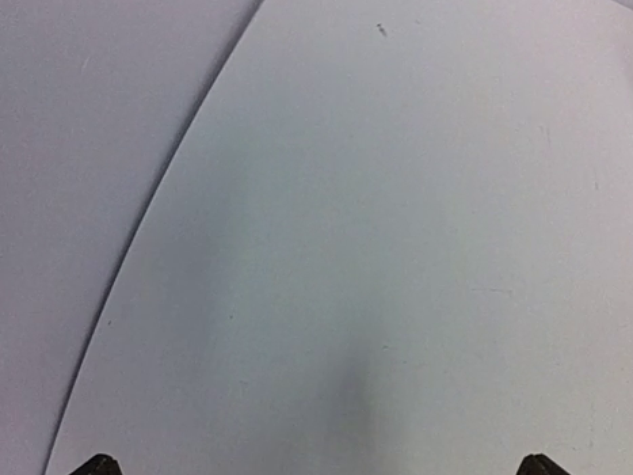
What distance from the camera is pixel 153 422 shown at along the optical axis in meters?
0.185

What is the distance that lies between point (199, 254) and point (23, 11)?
140 mm

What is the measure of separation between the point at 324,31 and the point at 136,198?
17.7 centimetres

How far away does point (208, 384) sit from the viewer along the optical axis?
0.638ft

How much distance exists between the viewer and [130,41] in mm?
183

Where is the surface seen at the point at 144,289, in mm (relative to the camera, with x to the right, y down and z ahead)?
(-84, 25, 213)

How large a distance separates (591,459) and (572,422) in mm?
23

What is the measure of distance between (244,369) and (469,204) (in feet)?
0.485

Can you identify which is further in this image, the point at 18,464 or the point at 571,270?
the point at 571,270

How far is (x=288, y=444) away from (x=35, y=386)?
0.370 ft

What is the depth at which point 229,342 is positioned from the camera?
0.668 ft

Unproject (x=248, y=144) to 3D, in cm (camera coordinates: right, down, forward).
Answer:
(-3.8, -5.2, 25.5)

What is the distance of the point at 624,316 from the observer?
219 millimetres

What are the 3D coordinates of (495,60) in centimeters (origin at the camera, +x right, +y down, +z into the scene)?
(13.1, -13.1, 30.7)

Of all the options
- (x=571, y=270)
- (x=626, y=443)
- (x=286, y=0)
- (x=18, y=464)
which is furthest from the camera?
(x=286, y=0)

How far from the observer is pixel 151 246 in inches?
8.79

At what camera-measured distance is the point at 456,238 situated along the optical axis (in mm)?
235

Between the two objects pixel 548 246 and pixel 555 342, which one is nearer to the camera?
pixel 555 342

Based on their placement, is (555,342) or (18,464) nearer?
(18,464)

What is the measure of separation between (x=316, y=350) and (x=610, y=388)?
6.20 inches

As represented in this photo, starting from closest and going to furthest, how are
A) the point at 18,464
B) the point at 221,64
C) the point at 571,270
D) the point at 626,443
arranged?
1. the point at 18,464
2. the point at 626,443
3. the point at 571,270
4. the point at 221,64

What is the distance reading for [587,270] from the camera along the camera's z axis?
231 mm

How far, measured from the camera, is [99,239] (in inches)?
7.94
